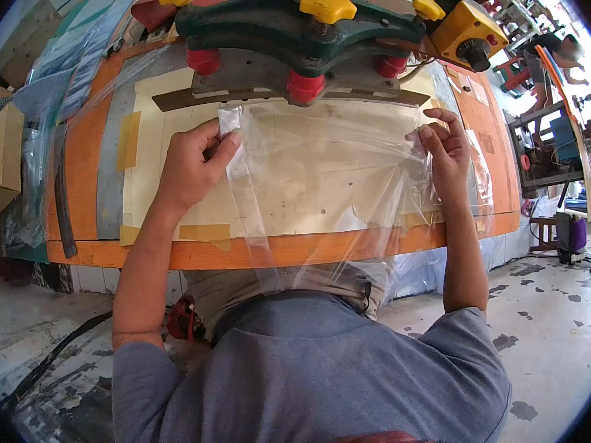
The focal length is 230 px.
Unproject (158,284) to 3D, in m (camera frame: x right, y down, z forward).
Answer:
(-0.194, 0.092, 0.272)

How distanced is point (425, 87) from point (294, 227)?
15.44 inches

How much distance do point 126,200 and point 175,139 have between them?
0.166 metres

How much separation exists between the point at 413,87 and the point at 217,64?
363mm

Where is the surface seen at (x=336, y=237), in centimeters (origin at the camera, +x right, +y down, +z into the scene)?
(5.9, 2.4, 32.7)

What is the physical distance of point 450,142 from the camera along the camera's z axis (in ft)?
0.871

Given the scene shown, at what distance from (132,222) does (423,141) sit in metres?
0.466

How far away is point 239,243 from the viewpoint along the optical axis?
0.318 m

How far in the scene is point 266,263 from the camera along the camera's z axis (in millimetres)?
322

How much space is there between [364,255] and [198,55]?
351 millimetres

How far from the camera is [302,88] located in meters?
0.201

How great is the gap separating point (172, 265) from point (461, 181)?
46.2 cm

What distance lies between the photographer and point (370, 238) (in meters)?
0.330

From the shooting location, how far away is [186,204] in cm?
25.3

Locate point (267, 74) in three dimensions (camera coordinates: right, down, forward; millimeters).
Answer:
(-31, -162, 212)

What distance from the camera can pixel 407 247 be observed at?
1.124ft

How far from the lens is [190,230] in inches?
12.29

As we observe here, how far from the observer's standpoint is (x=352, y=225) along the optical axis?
1.064 feet
